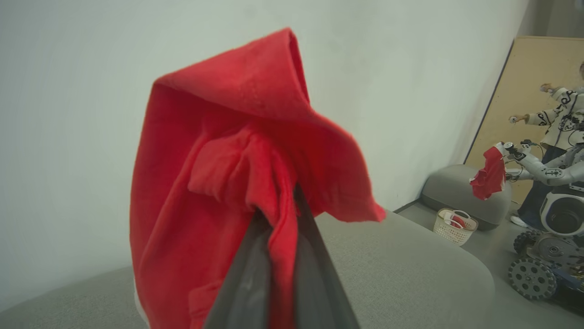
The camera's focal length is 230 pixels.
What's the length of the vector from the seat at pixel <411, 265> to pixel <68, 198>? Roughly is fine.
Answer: 693 mm.
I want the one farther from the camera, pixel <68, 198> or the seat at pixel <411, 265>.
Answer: The seat at pixel <411, 265>.
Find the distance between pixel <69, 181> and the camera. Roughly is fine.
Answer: 351 mm.
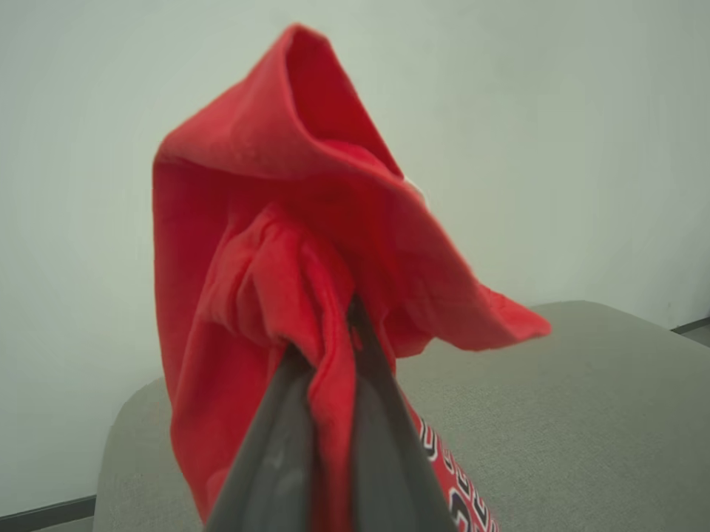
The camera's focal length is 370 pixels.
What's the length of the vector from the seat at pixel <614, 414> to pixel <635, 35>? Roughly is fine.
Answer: 705 mm.
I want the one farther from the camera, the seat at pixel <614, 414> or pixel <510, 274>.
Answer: Pixel <510, 274>.
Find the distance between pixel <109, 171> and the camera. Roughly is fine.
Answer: 479 mm.
